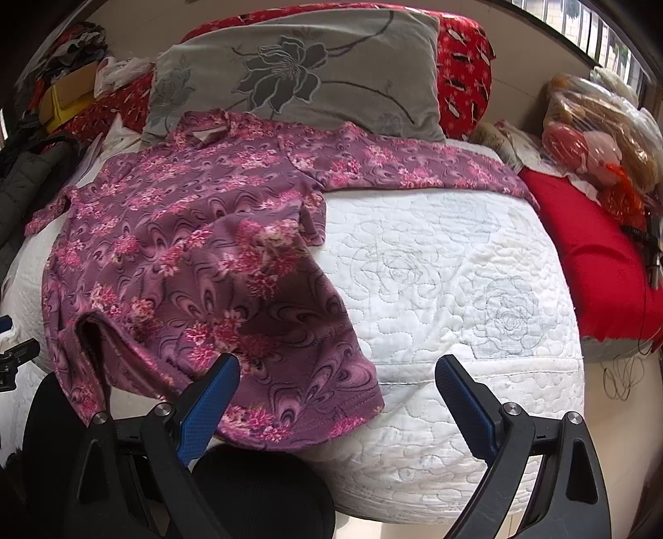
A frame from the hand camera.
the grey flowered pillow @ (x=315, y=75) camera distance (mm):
347
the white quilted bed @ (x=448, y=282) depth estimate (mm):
225
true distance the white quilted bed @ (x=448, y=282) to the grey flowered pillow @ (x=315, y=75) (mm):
414
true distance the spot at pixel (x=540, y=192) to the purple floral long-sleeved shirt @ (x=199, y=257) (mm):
628
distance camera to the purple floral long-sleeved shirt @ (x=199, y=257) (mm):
176
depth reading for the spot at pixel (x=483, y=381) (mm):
174
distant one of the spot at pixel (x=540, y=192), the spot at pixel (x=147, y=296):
spot at pixel (x=540, y=192)
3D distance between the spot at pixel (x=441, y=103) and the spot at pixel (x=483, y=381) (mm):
561
